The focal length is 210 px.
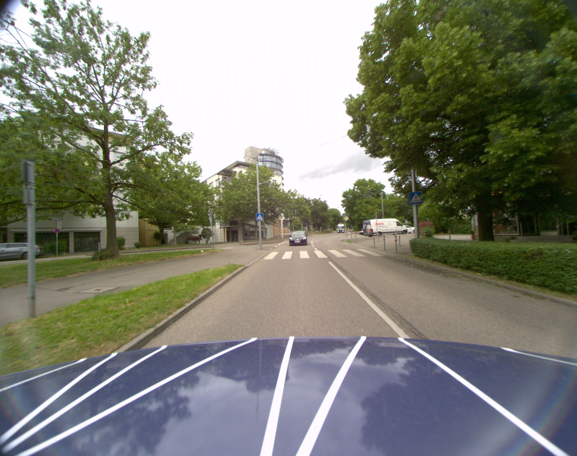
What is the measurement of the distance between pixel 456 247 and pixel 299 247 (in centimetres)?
1374

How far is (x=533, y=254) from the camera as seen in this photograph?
178 inches

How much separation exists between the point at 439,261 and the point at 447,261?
451 millimetres

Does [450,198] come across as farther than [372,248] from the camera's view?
No

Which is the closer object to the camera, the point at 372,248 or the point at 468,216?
the point at 468,216

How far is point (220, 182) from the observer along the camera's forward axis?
4338 centimetres

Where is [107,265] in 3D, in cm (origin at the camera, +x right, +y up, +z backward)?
(-828, -173, -985)

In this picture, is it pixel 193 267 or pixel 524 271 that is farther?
pixel 193 267

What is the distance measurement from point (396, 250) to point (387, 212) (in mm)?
41015

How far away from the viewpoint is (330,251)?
14987 millimetres

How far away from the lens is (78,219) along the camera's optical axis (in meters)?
27.3

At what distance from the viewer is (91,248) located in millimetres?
28118

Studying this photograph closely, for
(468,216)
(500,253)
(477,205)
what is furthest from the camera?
(468,216)

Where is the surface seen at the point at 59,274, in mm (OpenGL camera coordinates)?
(-8893, -1807, -8395)

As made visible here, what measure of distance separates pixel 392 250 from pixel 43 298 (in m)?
15.2

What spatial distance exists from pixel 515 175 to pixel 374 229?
80.7 feet

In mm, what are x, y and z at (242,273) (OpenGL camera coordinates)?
(-1759, -1750, -8185)

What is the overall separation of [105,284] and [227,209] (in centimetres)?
2835

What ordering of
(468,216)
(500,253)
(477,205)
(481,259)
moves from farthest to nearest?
(468,216), (477,205), (481,259), (500,253)

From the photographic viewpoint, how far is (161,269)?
9323 mm

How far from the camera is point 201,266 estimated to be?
1001 cm

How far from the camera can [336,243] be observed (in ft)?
75.2

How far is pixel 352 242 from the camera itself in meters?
21.8
